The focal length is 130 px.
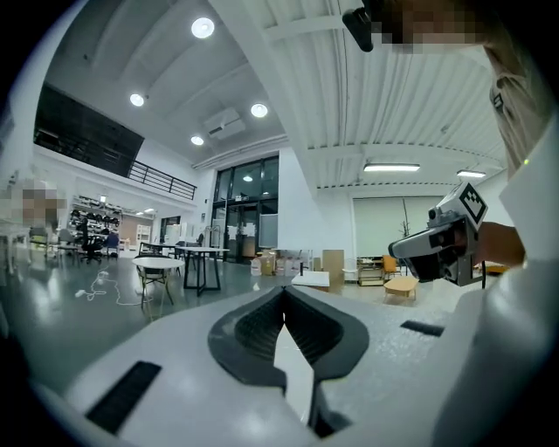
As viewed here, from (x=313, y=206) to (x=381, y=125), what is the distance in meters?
3.00

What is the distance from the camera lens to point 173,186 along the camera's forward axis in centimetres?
520.1

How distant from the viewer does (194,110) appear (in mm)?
3943

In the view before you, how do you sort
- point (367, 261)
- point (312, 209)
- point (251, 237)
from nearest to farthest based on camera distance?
point (367, 261), point (312, 209), point (251, 237)

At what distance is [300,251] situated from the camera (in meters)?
3.72

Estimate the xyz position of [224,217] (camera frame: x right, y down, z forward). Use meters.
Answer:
(-2.646, -0.161, 5.918)

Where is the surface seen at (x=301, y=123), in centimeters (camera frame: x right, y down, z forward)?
(31.0, -142.2, 164.9)

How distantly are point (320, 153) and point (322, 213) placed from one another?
2.23 metres

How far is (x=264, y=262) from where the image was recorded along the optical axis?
3.70 metres

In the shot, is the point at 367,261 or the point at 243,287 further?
the point at 367,261

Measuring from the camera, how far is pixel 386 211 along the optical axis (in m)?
3.54

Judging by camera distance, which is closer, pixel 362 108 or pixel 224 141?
pixel 362 108

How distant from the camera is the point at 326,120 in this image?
5.266ft

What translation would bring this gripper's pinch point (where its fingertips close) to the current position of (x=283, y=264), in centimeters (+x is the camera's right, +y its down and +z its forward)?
(8.0, 122.5, 362.5)

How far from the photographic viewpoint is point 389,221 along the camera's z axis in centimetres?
347.5

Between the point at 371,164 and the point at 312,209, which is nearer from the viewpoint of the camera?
the point at 371,164

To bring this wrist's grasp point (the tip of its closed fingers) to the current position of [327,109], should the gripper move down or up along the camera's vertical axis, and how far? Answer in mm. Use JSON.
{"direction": "up", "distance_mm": 1580}

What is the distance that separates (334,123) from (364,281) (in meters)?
3.85

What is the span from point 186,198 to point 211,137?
3264 mm

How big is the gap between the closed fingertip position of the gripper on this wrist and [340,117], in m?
2.28

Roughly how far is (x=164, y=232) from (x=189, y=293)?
851.9 centimetres

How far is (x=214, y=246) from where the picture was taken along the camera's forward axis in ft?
18.94

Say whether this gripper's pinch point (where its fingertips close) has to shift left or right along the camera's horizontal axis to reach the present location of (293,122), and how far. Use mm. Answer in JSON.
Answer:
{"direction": "right", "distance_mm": 154}

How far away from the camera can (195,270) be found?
3.40 meters

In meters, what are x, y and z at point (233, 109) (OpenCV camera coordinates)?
(-1.676, -4.017, 3.751)

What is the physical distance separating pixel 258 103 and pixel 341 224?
5.07 m

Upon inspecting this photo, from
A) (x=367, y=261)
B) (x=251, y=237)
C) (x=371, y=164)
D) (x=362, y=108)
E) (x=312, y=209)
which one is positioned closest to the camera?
(x=362, y=108)
